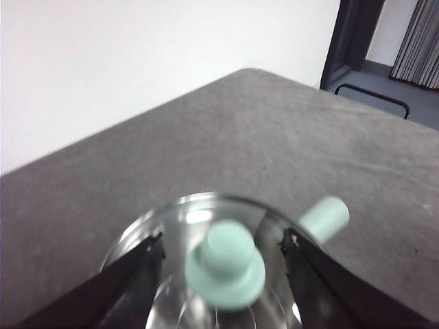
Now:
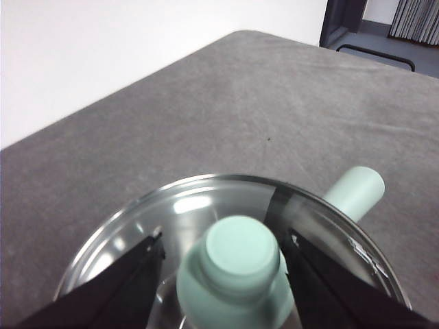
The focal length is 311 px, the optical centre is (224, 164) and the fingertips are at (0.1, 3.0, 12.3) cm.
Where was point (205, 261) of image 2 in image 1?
[206, 252]
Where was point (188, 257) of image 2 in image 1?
[194, 251]
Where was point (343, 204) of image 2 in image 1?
[313, 227]
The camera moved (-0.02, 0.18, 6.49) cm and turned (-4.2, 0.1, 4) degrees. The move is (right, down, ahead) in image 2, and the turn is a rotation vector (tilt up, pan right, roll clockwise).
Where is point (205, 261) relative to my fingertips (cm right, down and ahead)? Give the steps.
In image 1: (206, 252)
Lens distortion: small
Without the rotation = (206, 252) rotated by (4.2, -0.1, -4) degrees = (211, 229)
Shift in y = 229 − 261 = -32 px
Pixels from centre = 229 − 164 = 65 px
Depth = (focal length × move down − pixels from centre × move ahead) / shift = (311 × 0.18 − 65 × 6.49) / (-32) = (55.98 − 421.85) / (-32) = -365.87 / (-32) = 11.4 cm
Right of the camera = (x − centre x) × depth / focal length = (205 − 224) × 11.4 / 311 = -0.7 cm
Down from the camera = (y − centre y) × depth / focal length = (261 − 164) × 11.4 / 311 = 3.6 cm
From the fingertips = (right, down, depth) − fingertips = (-0.7, 3.6, 11.4) − (0.1, 3.0, 12.3) = (-0.8, 0.6, -0.9) cm
If I closed now, would that point be between the fingertips? yes
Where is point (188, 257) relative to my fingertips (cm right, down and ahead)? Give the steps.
In image 1: (194, 251)
Lens distortion: small
Without the rotation = (194, 251) rotated by (4.2, -0.1, -4) degrees = (199, 229)
Shift in y = 229 − 257 = -28 px
Pixels from centre = 229 − 164 = 65 px
Depth = (focal length × move down − pixels from centre × move ahead) / shift = (311 × 0.18 − 65 × 6.49) / (-28) = (55.98 − 421.85) / (-28) = -365.87 / (-28) = 13.1 cm
Right of the camera = (x − centre x) × depth / focal length = (188 − 224) × 13.1 / 311 = -1.5 cm
Down from the camera = (y − centre y) × depth / focal length = (257 − 164) × 13.1 / 311 = 3.9 cm
From the fingertips = (right, down, depth) − fingertips = (-1.5, 3.9, 13.1) − (0.1, 3.0, 12.3) = (-1.6, 0.9, 0.8) cm
If I closed now, would that point be between the fingertips? maybe
